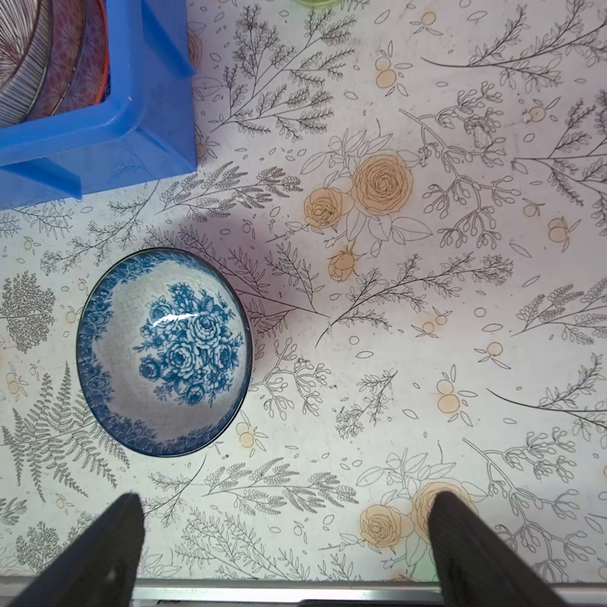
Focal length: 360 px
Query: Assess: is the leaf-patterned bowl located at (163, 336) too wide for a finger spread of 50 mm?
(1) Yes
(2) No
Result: (1) Yes
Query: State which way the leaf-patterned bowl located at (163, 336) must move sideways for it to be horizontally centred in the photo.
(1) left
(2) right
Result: (2) right
